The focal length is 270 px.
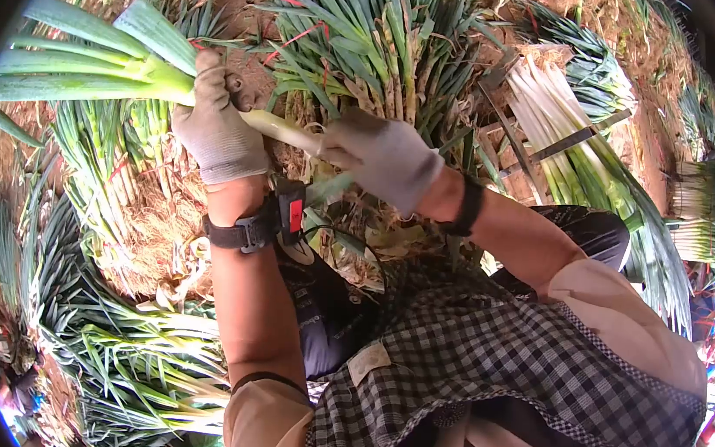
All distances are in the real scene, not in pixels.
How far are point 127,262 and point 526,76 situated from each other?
1.278 meters

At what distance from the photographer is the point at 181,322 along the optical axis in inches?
27.23

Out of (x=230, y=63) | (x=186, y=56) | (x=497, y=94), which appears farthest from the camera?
(x=230, y=63)

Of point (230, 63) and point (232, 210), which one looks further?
point (230, 63)

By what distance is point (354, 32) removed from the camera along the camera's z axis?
58.4 centimetres

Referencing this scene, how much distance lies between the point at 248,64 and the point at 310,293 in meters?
0.861

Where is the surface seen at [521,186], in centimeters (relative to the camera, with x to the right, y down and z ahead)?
(58.7, -13.9, 82.5)

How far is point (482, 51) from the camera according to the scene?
856 mm

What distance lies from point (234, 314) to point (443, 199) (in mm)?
240

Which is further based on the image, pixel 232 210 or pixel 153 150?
pixel 153 150

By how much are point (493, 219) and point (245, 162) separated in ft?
0.812

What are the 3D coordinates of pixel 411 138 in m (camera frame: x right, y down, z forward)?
(0.052, -0.082, 0.245)

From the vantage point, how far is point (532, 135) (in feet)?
1.925

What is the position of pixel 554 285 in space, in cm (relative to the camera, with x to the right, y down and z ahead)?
(21.3, 6.5, 22.7)

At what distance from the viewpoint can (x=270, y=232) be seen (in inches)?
10.42

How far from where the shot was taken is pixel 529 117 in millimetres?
565

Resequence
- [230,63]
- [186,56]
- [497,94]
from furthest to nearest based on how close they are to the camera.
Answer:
[230,63] → [497,94] → [186,56]

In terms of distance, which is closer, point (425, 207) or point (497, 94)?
point (425, 207)

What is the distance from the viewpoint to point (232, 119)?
0.195 m

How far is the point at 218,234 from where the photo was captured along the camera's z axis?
0.227 meters

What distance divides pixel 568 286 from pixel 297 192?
298 mm

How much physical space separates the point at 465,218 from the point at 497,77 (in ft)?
1.992

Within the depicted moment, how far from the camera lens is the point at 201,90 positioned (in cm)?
17.5
